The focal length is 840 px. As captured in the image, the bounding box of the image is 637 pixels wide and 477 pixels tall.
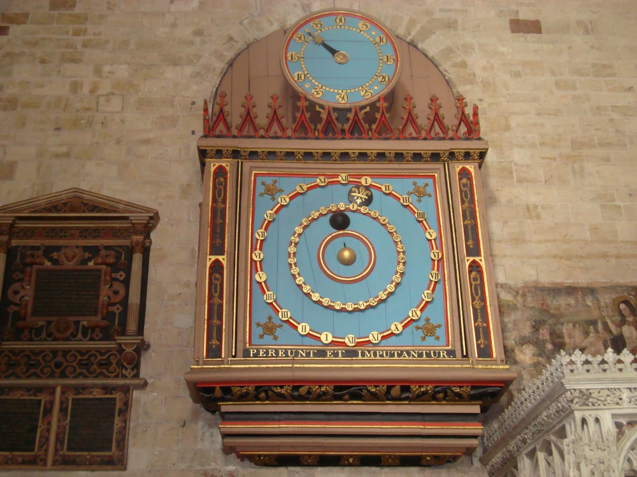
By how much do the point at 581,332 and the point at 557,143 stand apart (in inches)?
77.1

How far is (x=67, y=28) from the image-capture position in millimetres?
8539

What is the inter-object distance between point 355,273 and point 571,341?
81.3 inches

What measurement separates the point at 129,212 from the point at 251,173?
123 centimetres

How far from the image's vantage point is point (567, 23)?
884 centimetres

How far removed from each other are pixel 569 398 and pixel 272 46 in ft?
15.9

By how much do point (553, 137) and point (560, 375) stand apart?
12.3 feet

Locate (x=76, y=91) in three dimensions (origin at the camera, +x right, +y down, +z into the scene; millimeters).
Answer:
(-2366, -1443, 8195)

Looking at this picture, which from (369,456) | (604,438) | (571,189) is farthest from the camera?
(571,189)

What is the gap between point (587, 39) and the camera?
877cm

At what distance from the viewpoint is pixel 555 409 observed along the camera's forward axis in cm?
522

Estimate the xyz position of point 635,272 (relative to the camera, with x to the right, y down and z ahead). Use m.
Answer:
(2.88, 0.31, 7.62)

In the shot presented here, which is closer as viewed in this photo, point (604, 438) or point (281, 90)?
point (604, 438)

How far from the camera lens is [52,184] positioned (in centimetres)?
772

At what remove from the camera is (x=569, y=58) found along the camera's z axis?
341 inches

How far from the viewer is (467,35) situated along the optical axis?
8711 mm

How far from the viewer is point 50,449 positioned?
660 cm

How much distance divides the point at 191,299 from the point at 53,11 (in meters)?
3.59

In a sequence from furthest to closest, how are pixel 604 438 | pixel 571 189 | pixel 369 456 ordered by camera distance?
pixel 571 189
pixel 369 456
pixel 604 438

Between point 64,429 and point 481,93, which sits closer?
point 64,429

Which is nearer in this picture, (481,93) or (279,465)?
(279,465)

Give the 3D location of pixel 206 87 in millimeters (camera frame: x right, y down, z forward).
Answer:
(-1108, -1491, 8250)

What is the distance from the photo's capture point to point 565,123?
27.2 ft
